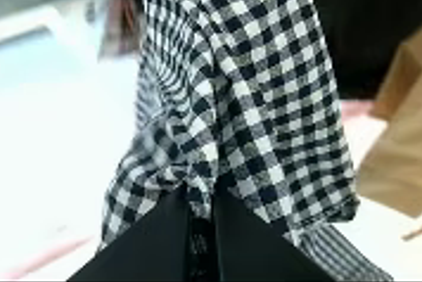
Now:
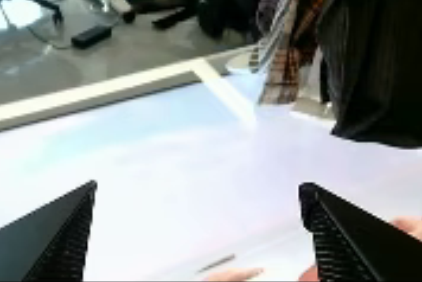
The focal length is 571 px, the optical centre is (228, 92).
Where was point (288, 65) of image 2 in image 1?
[125, 15]
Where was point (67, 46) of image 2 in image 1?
out of view
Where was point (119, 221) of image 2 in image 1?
out of view
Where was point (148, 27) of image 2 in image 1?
out of view
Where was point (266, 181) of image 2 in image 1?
[107, 146]
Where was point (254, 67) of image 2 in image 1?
[91, 19]
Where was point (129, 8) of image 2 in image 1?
out of view
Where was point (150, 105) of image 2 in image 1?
out of view
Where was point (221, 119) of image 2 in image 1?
[55, 80]
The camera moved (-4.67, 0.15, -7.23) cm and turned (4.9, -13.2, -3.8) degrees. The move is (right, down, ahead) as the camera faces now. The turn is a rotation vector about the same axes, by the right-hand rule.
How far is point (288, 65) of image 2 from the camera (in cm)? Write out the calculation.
Same point in image 1: (125, 15)
Lens distortion: small
Corrected for the turn = (125, 15) rotated by (-4.9, 13.2, 3.8) degrees = (262, 63)
Parallax in x = 262 − 288 = -26 px
Pixels from centre = 262 − 228 = 34 px
Depth = (focal length × move right − pixels from centre × move ahead) ÷ parallax = (571 × (-4.67) − 34 × (-7.23)) ÷ (-26) = (-2666.57 − (-245.82)) ÷ (-26) = -2420.75 ÷ (-26) = 93.1 cm
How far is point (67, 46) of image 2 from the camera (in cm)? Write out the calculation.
Same point in image 1: out of view, so can't triangulate
Depth ≈ 228.7 cm
